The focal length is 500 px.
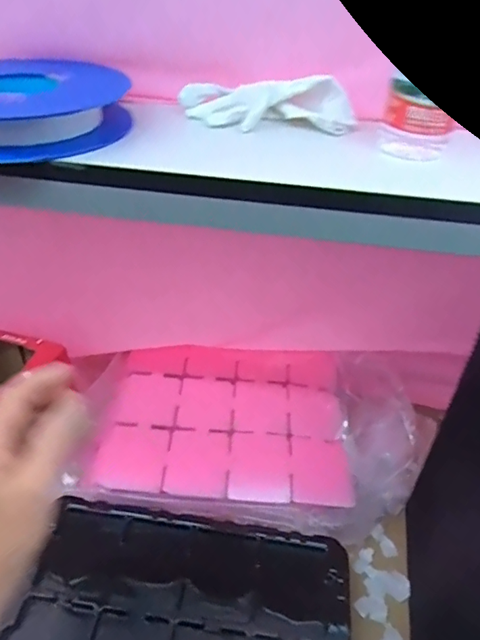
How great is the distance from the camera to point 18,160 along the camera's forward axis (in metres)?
0.419

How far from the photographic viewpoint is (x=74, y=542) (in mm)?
602

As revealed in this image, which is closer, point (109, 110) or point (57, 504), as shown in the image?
point (109, 110)

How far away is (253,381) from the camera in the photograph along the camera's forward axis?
777 millimetres

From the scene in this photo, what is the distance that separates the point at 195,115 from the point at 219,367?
39.0 cm

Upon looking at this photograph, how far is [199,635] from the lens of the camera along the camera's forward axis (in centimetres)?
52.5

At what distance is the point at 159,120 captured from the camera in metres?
0.512

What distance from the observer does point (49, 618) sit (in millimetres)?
526

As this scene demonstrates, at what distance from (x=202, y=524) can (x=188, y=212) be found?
38.2cm

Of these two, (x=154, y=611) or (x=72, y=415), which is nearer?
(x=72, y=415)

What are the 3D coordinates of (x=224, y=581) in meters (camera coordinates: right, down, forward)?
(-0.018, 0.298, 0.573)

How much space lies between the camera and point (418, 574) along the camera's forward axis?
608mm

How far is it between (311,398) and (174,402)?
205mm

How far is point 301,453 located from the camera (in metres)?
0.677

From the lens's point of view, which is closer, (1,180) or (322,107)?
(1,180)

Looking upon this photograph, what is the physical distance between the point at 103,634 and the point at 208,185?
464 millimetres

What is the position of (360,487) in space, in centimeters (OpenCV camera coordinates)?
(16.1, 22.5, 67.4)

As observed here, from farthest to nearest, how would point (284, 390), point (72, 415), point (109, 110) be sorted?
1. point (284, 390)
2. point (109, 110)
3. point (72, 415)

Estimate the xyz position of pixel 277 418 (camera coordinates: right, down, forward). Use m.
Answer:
(0.054, 0.142, 0.723)

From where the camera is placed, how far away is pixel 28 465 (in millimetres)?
304

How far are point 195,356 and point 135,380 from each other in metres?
0.101

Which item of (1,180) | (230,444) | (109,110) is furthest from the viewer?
(230,444)

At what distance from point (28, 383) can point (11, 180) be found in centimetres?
20.5
